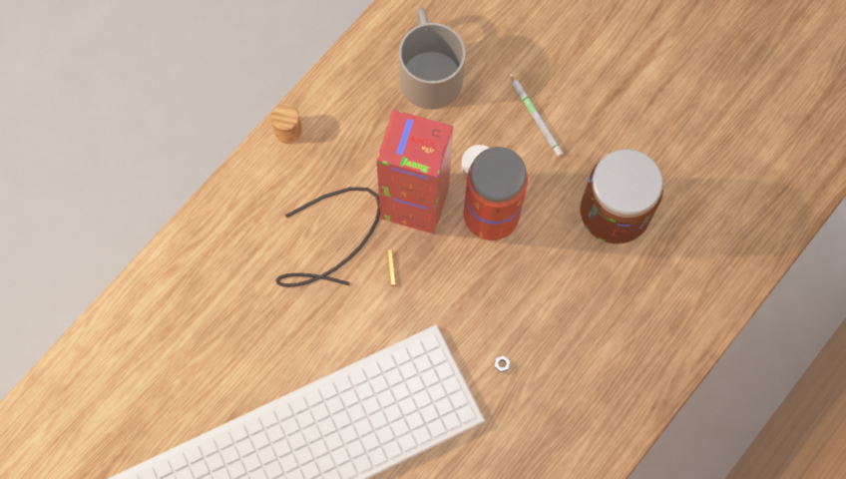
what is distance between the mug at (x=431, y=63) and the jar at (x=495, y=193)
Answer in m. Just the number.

0.28

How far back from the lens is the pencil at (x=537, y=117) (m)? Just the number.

1.71

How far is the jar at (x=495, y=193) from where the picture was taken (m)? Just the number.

1.52

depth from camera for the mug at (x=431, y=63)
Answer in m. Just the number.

1.73

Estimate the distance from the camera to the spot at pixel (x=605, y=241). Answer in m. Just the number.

1.67

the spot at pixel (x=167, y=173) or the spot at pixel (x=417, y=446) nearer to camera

spot at pixel (x=417, y=446)

